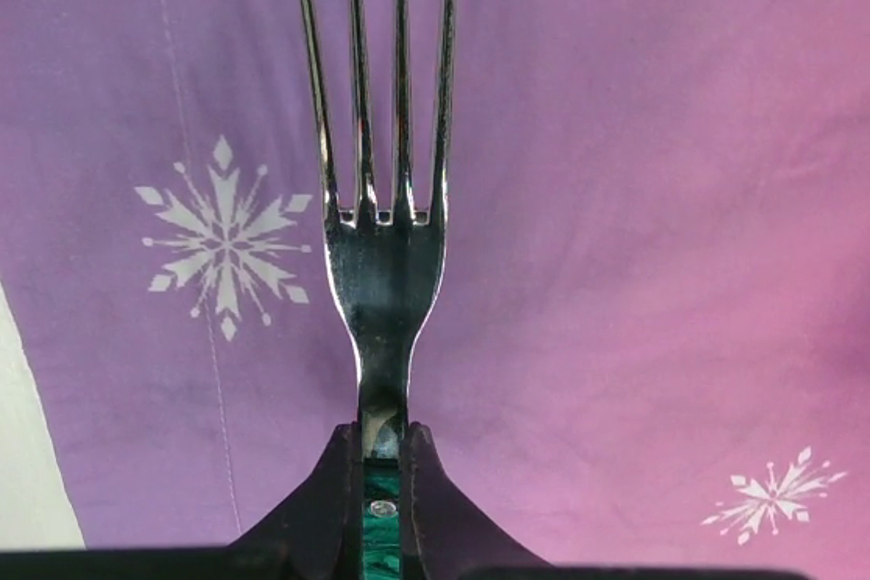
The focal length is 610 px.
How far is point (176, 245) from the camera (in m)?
0.138
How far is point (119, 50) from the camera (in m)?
0.118
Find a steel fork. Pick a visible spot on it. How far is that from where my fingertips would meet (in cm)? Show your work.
Where the fingertips would meet: pixel (383, 441), depth ~ 14.9 cm
Steel fork: pixel (382, 253), depth ~ 11.8 cm
Forward = object depth - fingertip depth = 11.8 - 14.9 = -3.1 cm
Right of the fingertips ~ 0.0 cm
Down from the fingertips ~ -4.0 cm
Distance = sqrt(forward**2 + right**2 + down**2) = sqrt((-3.1)**2 + 0.0**2 + (-4.0)**2) = 5.1 cm
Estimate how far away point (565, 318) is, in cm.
15.4
